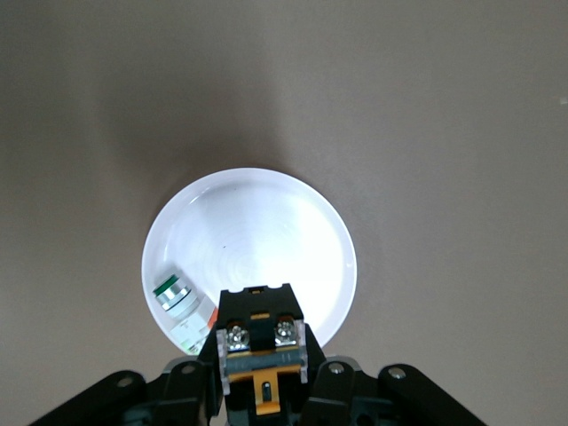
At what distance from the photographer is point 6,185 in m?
0.295

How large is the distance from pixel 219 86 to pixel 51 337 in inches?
11.02

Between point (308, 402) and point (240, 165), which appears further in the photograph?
point (240, 165)

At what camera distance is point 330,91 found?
28.9cm

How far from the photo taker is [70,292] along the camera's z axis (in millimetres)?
313

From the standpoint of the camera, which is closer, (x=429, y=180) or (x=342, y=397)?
(x=342, y=397)

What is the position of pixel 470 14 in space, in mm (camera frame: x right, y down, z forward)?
(153, -165, 281)

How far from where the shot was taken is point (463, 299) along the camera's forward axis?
32.4cm

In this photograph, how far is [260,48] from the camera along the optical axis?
28.2cm

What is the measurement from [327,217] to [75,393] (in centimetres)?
29.6

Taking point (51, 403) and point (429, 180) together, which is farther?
point (51, 403)

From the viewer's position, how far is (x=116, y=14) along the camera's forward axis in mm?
275

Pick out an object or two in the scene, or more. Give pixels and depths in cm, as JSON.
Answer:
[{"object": "plate", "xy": [256, 231], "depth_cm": 30.4}]

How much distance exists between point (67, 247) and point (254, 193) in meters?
0.176

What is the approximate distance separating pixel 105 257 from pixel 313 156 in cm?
20.8

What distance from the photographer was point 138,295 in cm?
31.5

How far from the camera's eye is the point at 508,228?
313mm

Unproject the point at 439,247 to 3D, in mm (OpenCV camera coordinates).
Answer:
(141, 30, 314)
